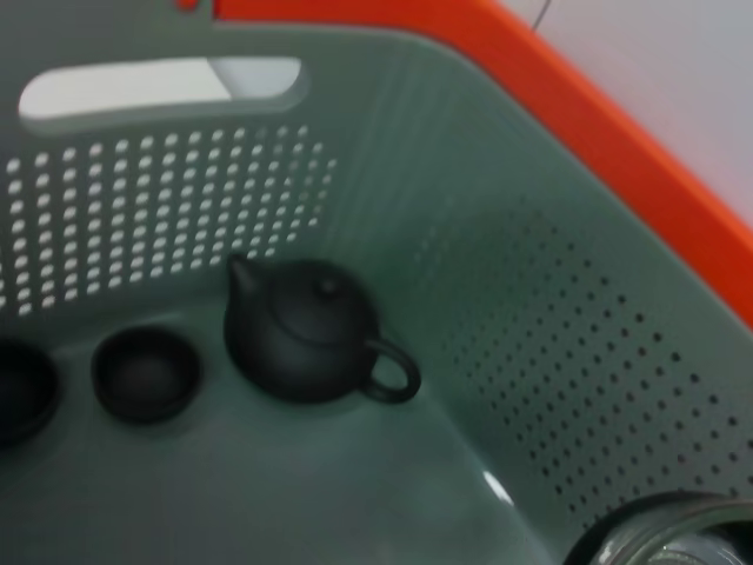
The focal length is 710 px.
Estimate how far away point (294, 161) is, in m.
0.339
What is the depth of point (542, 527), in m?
0.357
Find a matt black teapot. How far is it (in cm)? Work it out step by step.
Position in the image: (301, 326)
Edges: (320, 400), (328, 263)
Span in the image = √((328 − 320)² + (400 − 263)²) = 137 px
Real span ≈ 7.1 cm
Distance = focal length × real span ÷ span in the image = 710 × 7.1 ÷ 137 = 36.8 cm
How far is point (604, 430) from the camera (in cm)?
31.1
